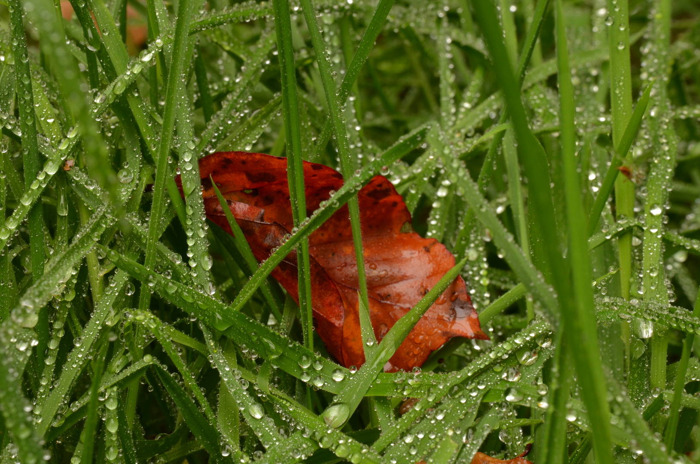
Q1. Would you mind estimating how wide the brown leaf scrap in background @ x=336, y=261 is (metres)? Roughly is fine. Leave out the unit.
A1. 0.03

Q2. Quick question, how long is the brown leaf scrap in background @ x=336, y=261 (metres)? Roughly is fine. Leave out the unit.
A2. 0.08

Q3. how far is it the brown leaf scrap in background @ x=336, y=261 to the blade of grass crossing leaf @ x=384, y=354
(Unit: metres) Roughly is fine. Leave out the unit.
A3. 0.03

